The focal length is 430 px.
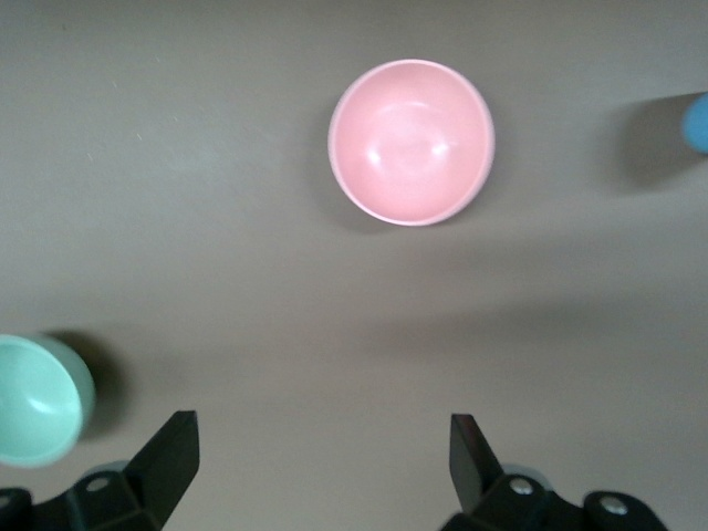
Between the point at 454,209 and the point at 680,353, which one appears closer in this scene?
the point at 454,209

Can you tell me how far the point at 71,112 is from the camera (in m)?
0.425

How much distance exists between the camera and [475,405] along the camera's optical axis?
0.452 metres

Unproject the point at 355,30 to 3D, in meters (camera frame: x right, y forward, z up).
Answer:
(-0.001, 0.397, 0.221)

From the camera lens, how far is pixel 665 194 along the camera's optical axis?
15.97 inches

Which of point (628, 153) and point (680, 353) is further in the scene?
point (680, 353)

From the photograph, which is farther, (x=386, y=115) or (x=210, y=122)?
(x=210, y=122)

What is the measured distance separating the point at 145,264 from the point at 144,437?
20.0cm

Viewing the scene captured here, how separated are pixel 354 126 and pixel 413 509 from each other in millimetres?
413

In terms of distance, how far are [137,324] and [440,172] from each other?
1.161 feet

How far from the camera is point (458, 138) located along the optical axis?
383 millimetres

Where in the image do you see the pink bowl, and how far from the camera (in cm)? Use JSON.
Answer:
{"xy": [410, 144], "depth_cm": 39.8}

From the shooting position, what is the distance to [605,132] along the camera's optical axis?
39.9 cm

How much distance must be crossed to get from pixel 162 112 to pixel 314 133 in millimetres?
154

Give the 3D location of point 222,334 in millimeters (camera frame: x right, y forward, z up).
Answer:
(-143, 455, -72)

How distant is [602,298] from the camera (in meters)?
0.426

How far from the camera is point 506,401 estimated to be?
1.474 ft

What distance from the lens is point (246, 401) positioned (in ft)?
1.531
